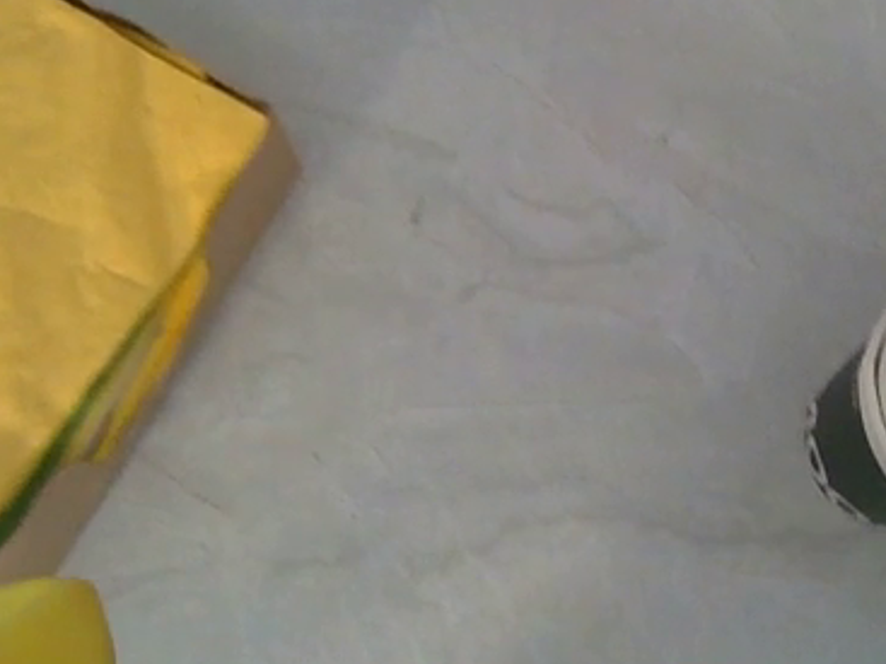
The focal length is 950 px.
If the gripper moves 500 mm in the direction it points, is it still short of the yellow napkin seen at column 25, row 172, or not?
Nope.
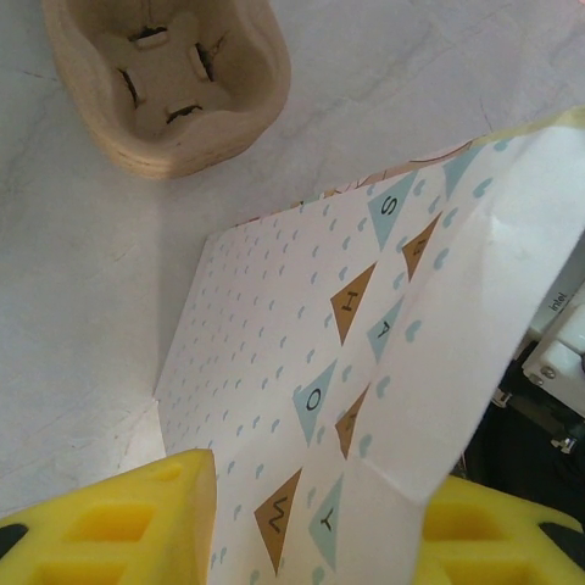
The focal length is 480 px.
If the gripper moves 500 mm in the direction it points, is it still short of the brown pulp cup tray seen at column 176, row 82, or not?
Nope.
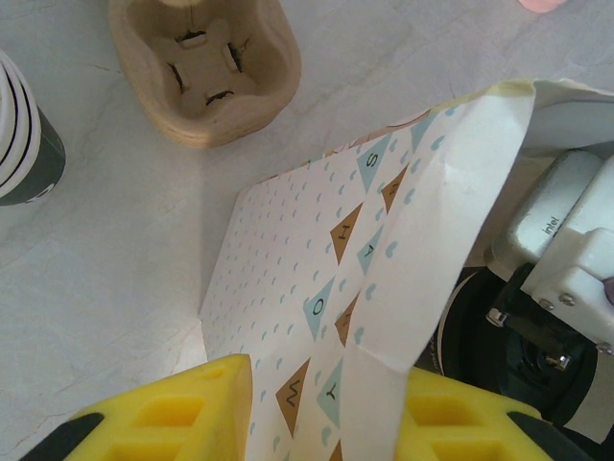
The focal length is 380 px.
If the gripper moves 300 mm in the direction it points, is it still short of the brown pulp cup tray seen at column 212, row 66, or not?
Nope.
